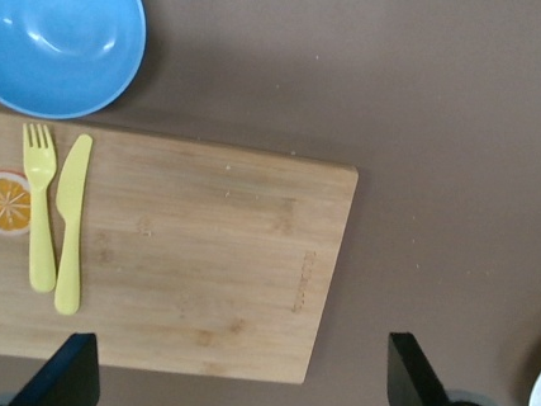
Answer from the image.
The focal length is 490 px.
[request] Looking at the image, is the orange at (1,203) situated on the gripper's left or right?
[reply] left
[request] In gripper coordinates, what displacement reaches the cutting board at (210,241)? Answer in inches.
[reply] left by 1.9 inches, down by 1.5 inches, forward by 10.9 inches
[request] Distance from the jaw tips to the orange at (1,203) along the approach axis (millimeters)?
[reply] 247 millimeters
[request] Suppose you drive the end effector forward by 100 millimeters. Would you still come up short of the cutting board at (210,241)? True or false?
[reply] true
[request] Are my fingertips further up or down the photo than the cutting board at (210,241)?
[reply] down
